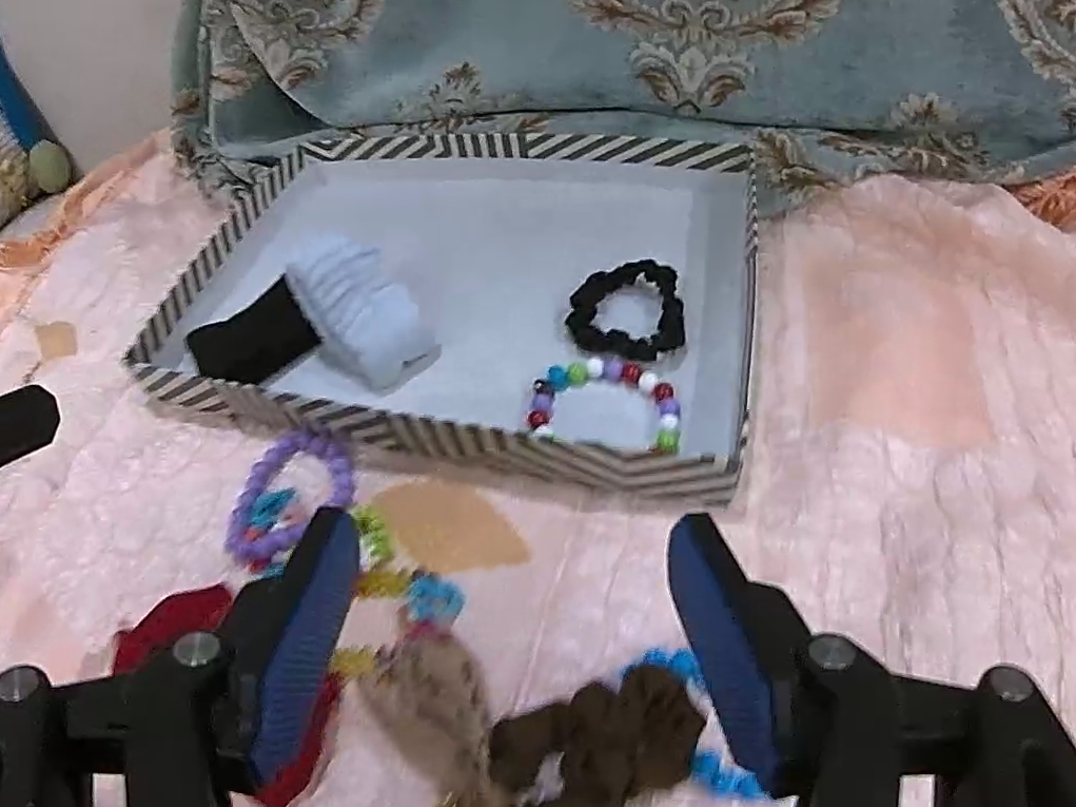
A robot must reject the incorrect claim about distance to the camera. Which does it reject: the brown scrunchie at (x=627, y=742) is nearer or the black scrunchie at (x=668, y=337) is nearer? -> the black scrunchie is nearer
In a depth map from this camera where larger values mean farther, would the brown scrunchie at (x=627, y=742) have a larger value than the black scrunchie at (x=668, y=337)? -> no
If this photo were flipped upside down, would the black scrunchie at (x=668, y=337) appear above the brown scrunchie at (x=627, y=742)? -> no
